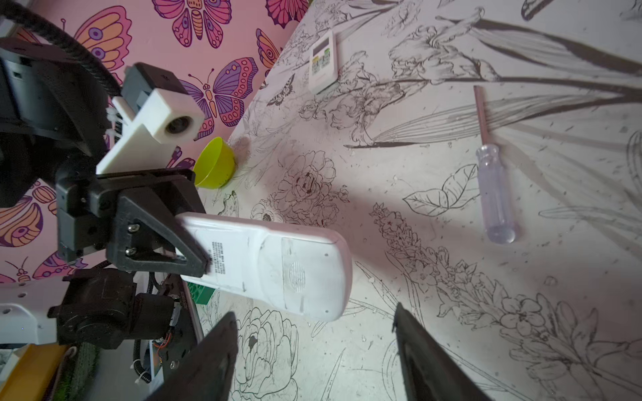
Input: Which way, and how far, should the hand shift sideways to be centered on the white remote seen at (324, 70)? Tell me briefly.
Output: 0.021 meters to the right, more or less.
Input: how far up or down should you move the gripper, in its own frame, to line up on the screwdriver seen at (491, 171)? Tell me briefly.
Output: 0.022 meters up in the tool frame.
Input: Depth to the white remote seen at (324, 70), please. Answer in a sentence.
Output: I'd say 0.389 meters.
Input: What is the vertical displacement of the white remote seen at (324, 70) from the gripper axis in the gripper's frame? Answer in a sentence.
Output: Moving 0.092 meters up aligns it.
